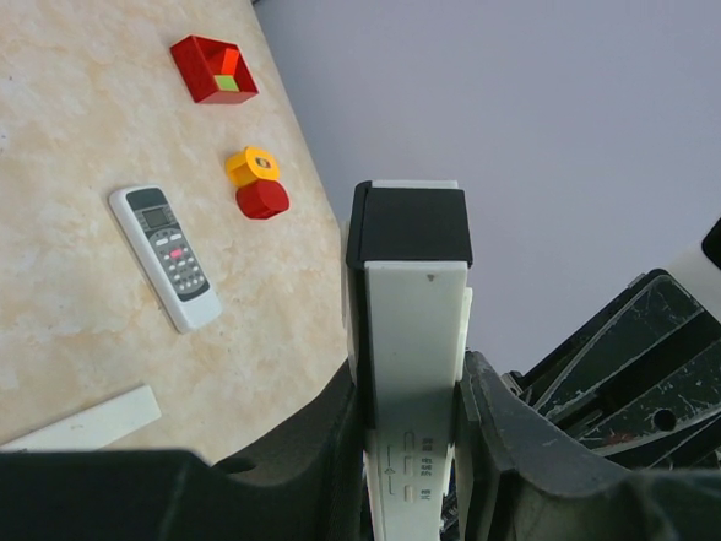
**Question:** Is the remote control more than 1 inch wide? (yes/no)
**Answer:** Yes.

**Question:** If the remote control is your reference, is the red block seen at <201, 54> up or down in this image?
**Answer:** Up.

